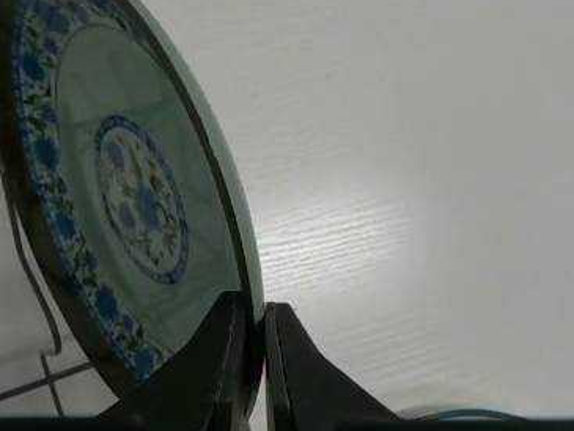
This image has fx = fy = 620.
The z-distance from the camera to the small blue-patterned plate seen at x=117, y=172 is 20 cm.
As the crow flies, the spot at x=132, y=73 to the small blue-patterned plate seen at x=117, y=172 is 4 cm.
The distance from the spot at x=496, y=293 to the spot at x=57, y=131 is 26 cm.
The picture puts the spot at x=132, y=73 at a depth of 17 cm.
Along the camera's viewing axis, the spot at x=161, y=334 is 21 cm out.
